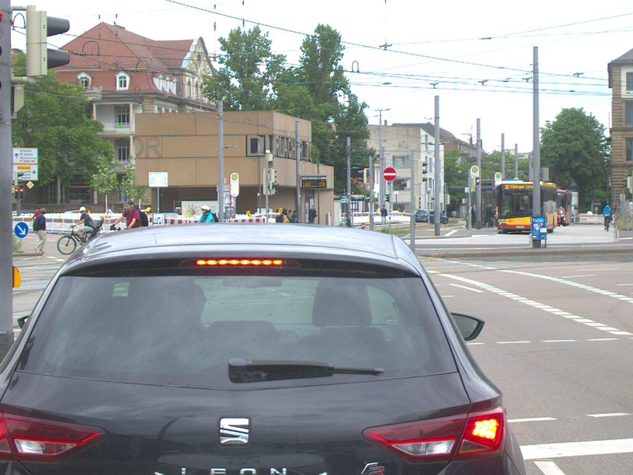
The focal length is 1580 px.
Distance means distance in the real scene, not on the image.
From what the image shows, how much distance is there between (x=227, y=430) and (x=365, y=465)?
1.25ft

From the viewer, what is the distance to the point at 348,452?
4175 millimetres

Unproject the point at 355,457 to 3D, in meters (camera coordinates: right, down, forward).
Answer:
(0.11, 0.59, 4.24)

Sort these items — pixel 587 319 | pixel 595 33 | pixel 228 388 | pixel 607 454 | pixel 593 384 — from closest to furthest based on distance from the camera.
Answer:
1. pixel 228 388
2. pixel 607 454
3. pixel 593 384
4. pixel 587 319
5. pixel 595 33

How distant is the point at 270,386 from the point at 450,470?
558mm

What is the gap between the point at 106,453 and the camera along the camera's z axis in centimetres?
421

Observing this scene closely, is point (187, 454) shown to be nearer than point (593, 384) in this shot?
Yes

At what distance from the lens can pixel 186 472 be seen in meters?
4.16

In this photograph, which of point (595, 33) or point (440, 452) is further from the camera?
point (595, 33)

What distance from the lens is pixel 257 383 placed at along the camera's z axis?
432 cm

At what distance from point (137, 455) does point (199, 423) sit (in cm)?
18

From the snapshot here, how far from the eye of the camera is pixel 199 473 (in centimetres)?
414

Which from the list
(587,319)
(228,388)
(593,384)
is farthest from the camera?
(587,319)

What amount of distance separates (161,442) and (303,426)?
383mm

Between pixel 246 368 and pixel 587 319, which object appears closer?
pixel 246 368

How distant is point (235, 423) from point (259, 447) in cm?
9

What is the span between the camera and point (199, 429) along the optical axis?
4206 millimetres

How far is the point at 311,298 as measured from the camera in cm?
475

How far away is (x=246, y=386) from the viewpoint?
4223 millimetres

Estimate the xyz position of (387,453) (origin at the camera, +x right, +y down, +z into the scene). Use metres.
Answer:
(0.19, 0.57, 4.23)

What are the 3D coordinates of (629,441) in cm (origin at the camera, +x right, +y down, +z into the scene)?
(213, 138, 1075)

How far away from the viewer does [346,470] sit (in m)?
4.16

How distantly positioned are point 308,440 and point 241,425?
190 millimetres
